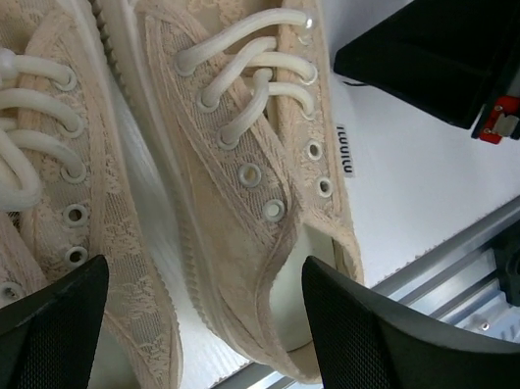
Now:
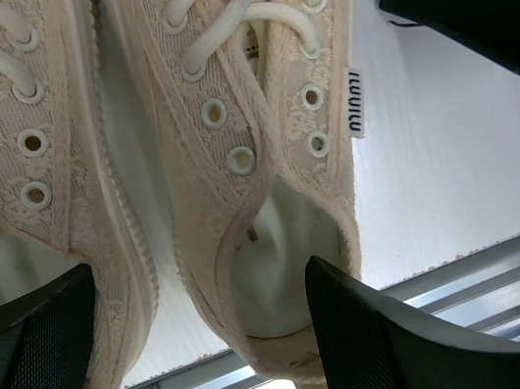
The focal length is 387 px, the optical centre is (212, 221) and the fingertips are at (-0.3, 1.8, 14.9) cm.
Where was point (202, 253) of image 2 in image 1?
[243, 289]
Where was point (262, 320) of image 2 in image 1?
[292, 336]
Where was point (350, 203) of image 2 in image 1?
[352, 229]
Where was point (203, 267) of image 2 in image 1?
[244, 301]
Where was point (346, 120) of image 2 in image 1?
[341, 164]
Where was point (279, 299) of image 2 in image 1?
[293, 315]
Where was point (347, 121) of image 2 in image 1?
[342, 165]
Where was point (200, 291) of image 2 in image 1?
[240, 321]
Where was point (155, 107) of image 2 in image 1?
[190, 171]
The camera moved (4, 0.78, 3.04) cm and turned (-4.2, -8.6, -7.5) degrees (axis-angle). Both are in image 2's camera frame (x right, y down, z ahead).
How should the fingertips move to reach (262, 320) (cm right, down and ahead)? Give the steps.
In image 1: (292, 336)
Lens distortion: small
Corrected for the turn = (292, 336) rotated by (4.2, 8.6, 7.5) degrees = (338, 323)
Disparity in x = 338 − 262 = 76 px
Pixels from centre = 338 − 212 = 126 px
Depth = (focal length × move right − pixels from centre × move ahead) ÷ disparity = (387 × 4 − 126 × 3.04) ÷ 76 = (1548 − 383.04) ÷ 76 = 1164.96 ÷ 76 = 15.3 cm
Right of the camera = (x − centre x) × depth ÷ focal length = (262 − 212) × 15.3 ÷ 387 = 2.0 cm
Down from the camera = (y − centre y) × depth ÷ focal length = (320 − 221) × 15.3 ÷ 387 = 3.9 cm
From the fingertips = (right, down, depth) − fingertips = (2.0, 3.9, 15.3) − (-0.3, 1.8, 14.9) = (2.3, 2.1, 0.4) cm
Is that point where the fingertips would close? maybe
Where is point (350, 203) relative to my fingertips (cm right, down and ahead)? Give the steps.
In image 1: (352, 229)
Lens distortion: small
Corrected for the turn = (352, 229) rotated by (4.2, 8.6, 7.5) degrees = (421, 224)
Disparity in x = 421 − 350 = 71 px
Pixels from centre = 421 − 212 = 209 px
Depth = (focal length × move right − pixels from centre × move ahead) ÷ disparity = (387 × 4 − 209 × 3.04) ÷ 71 = (1548 − 635.36) ÷ 71 = 912.64 ÷ 71 = 12.9 cm
Right of the camera = (x − centre x) × depth ÷ focal length = (350 − 212) × 12.9 ÷ 387 = 4.6 cm
Down from the camera = (y − centre y) × depth ÷ focal length = (203 − 221) × 12.9 ÷ 387 = -0.6 cm
From the fingertips = (right, down, depth) − fingertips = (4.6, -0.6, 12.9) − (-0.3, 1.8, 14.9) = (4.9, -2.4, -2.0) cm
Is that point where the fingertips would close? no
